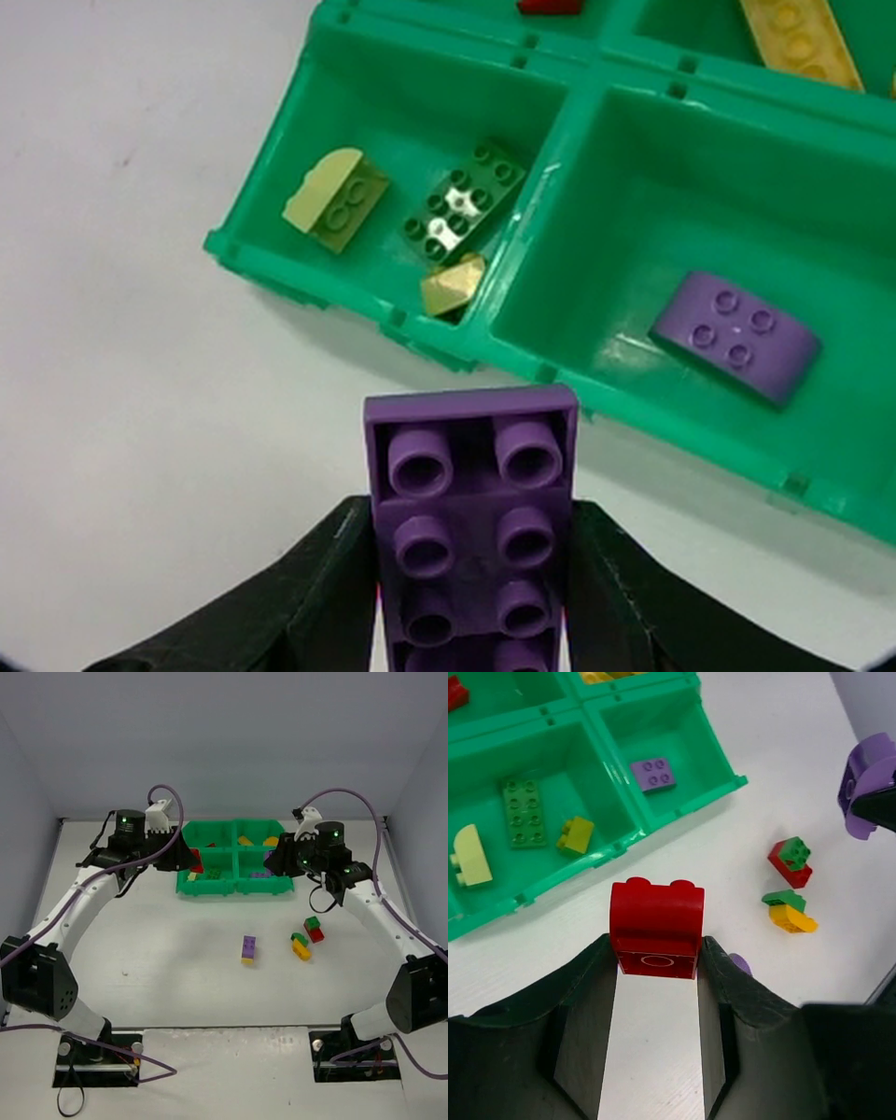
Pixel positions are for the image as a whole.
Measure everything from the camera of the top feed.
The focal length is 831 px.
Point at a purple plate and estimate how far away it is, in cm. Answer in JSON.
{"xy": [733, 336], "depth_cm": 32.5}
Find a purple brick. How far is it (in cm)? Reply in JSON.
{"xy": [472, 452], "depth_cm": 12.9}
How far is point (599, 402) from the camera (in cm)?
28.0
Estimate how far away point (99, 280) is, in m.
0.487
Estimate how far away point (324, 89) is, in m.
0.410
